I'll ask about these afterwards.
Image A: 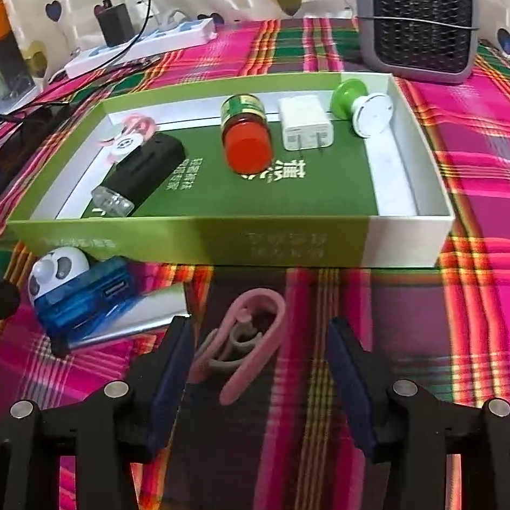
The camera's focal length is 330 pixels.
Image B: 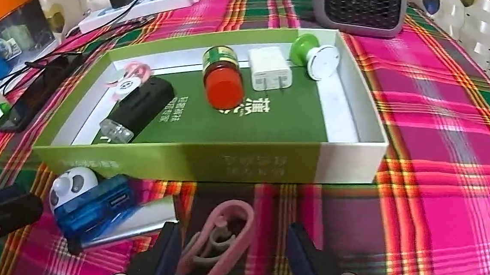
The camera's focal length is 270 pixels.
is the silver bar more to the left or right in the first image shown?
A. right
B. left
B

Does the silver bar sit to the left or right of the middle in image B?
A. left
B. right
A

